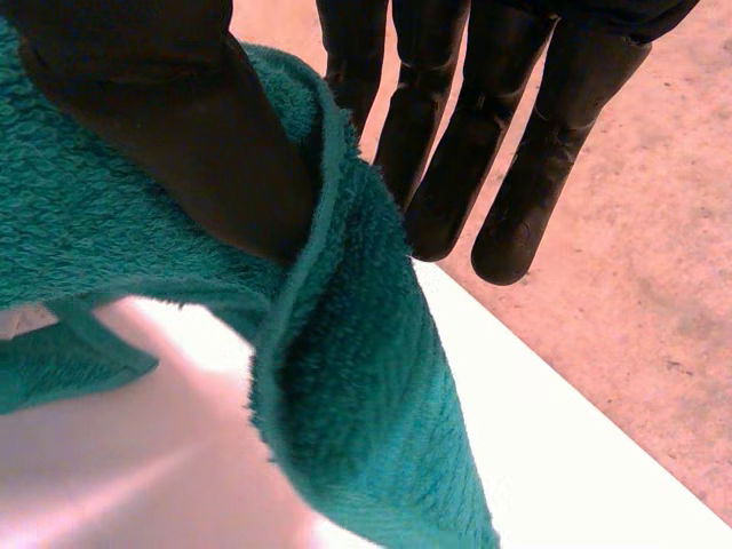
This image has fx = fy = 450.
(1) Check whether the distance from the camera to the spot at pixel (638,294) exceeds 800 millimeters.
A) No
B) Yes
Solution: A
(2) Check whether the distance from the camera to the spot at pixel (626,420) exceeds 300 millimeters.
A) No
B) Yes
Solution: B
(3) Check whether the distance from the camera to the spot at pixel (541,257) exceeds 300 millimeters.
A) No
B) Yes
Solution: B
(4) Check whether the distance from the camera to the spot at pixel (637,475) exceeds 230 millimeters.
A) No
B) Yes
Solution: B
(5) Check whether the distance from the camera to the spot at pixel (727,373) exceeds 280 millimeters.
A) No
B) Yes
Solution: B
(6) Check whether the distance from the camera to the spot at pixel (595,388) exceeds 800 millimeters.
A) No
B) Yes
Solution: A
